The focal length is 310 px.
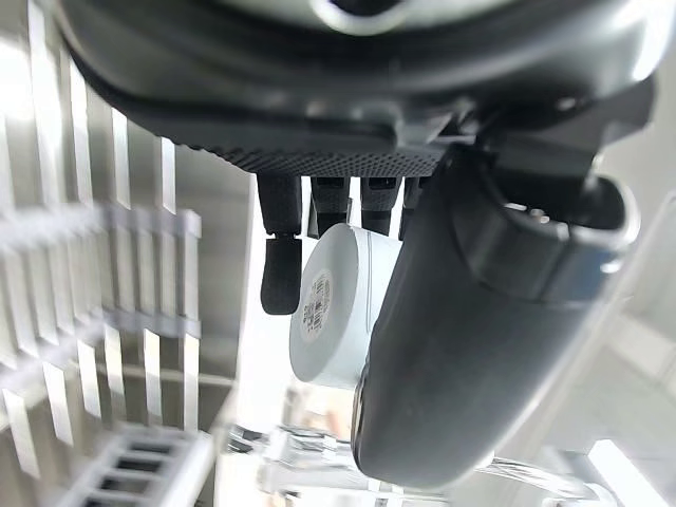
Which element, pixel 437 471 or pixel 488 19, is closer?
pixel 488 19

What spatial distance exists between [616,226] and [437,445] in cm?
5.0

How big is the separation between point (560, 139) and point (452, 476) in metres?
0.070

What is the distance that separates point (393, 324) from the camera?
6.1 centimetres

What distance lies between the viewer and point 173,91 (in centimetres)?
4.4

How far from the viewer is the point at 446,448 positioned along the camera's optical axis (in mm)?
64

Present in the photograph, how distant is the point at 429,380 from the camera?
0.056 metres

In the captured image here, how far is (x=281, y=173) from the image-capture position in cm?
8.6

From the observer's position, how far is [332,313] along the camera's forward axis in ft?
0.368

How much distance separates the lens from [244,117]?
0.047 metres

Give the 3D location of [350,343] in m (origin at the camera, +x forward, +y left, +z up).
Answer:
(0.103, 0.001, -0.025)

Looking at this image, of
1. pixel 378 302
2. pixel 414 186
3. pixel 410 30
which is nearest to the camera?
pixel 410 30

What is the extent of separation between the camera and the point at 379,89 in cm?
4.2

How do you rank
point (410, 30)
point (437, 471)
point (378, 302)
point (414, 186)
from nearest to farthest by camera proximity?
point (410, 30) < point (437, 471) < point (378, 302) < point (414, 186)

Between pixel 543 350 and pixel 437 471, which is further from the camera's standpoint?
pixel 437 471

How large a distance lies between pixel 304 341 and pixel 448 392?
3.13 inches

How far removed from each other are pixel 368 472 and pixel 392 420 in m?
0.029

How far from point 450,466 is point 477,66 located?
0.073m

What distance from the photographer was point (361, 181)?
0.129 meters

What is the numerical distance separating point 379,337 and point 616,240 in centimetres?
4.2

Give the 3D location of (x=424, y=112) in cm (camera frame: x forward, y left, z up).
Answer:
(4.6, -1.0, 2.3)

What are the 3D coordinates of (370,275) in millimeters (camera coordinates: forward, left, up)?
(105, -6, -2)
